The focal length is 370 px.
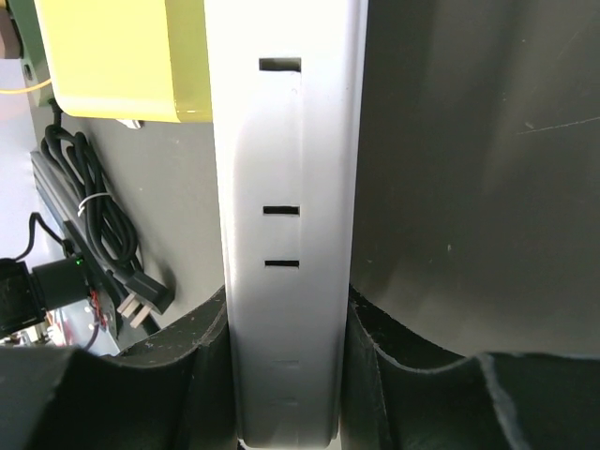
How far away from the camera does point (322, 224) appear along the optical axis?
0.08m

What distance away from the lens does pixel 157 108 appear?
9.8cm

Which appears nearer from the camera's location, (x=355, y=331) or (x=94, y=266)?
(x=355, y=331)

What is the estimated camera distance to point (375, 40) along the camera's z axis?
12.2 cm

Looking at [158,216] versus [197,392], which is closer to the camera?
[197,392]

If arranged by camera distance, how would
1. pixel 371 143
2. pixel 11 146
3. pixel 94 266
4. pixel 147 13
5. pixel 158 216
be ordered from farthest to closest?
pixel 11 146 → pixel 94 266 → pixel 158 216 → pixel 371 143 → pixel 147 13

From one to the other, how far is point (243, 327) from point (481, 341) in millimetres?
82

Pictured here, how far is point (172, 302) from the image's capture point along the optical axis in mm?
325

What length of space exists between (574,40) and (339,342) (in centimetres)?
9.2

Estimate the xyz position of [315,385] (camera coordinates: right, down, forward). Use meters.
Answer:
(0.004, 0.043, 0.099)

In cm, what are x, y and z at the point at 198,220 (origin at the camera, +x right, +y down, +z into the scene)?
(-6.9, -0.5, 24.8)

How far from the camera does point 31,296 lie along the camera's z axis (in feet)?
1.48

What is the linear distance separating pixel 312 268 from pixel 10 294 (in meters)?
0.49

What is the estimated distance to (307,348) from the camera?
9.5 centimetres

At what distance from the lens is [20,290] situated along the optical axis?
44.0 centimetres

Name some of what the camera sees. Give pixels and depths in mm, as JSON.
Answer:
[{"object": "yellow plug", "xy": [122, 56], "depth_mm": 97}]

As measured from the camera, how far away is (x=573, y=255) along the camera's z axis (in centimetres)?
9.7
